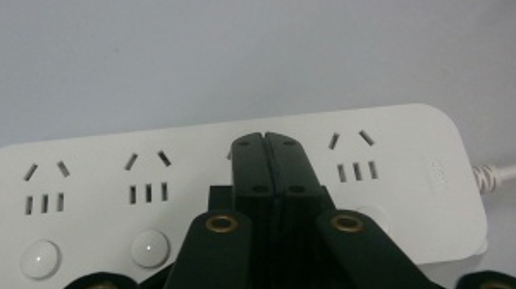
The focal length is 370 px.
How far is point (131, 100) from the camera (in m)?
0.199
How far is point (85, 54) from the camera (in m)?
0.210
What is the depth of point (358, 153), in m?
0.153
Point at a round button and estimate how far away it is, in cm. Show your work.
Location: (38, 262)
Edge pixels: (40, 239), (40, 279)
Apparent span = 279 − 239 = 40 px
True span ≈ 1.5 cm
Distance from the camera = focal length × true span / apparent span = 370 × 1.5 / 40 = 13.9 cm
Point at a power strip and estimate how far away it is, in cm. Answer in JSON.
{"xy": [86, 203], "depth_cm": 14.9}
